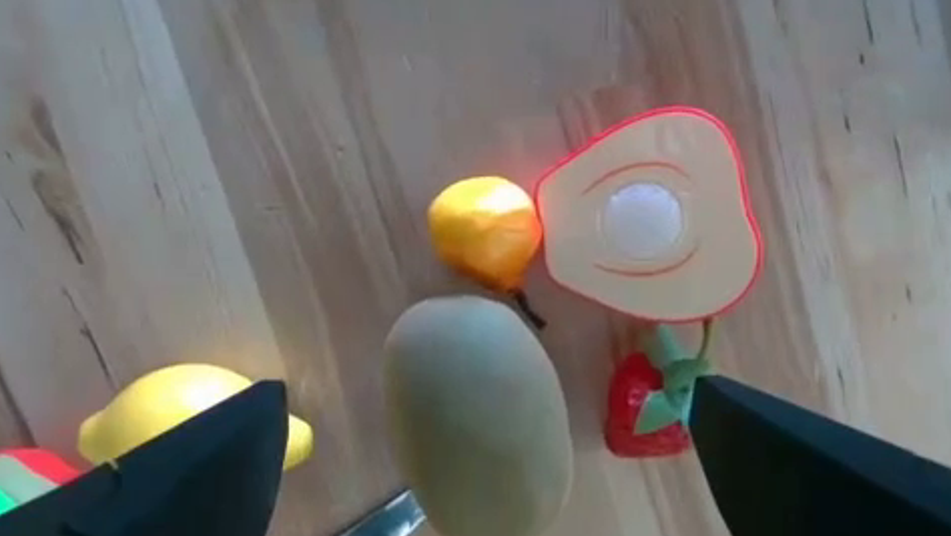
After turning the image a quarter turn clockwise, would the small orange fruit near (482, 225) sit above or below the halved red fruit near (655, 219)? above
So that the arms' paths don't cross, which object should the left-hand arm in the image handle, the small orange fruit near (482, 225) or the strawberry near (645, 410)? the small orange fruit
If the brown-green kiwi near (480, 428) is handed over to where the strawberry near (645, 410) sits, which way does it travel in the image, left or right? right
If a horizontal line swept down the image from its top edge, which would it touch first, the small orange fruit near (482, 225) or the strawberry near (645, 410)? the small orange fruit
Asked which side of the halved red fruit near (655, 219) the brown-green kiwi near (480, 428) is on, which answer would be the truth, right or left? left
